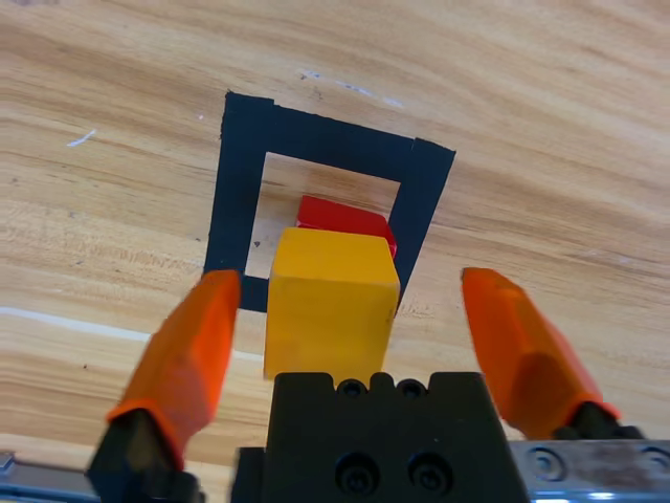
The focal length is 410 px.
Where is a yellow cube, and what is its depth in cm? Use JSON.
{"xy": [330, 304], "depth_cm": 12.1}
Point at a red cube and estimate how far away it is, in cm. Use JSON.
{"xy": [345, 221], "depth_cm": 17.7}
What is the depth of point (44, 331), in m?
0.22
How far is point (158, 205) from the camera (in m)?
0.19
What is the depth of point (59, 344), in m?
0.22
